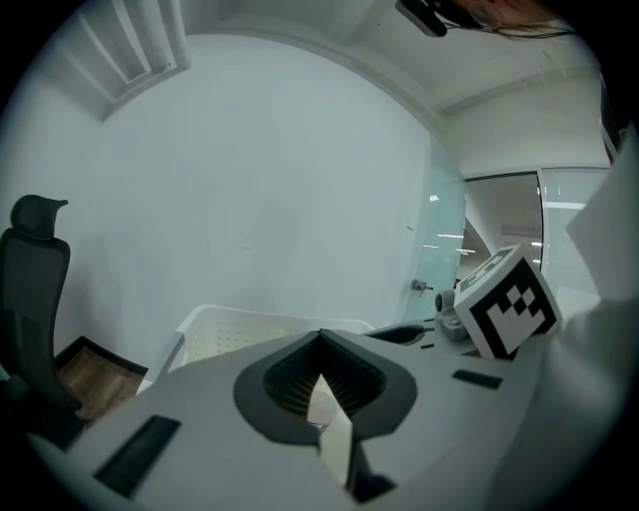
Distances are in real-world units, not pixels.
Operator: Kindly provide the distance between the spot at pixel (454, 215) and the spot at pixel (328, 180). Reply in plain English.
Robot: Straight-line distance, the spot at pixel (454, 215) to the spot at pixel (328, 180): 137.0cm.
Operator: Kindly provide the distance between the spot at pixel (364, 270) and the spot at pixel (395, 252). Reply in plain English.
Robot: Straight-line distance, the spot at pixel (364, 270) to the spot at pixel (395, 252): 30.2cm.
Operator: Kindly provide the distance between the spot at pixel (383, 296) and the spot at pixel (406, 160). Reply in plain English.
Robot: Straight-line distance, the spot at pixel (383, 296) to the spot at pixel (406, 160): 107.6cm.
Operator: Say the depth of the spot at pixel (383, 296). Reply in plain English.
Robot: The spot at pixel (383, 296) appears at a camera distance of 103.5cm.
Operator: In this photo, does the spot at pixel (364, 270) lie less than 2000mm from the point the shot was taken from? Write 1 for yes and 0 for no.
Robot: 1
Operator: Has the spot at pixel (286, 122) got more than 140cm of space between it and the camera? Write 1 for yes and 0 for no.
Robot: 0
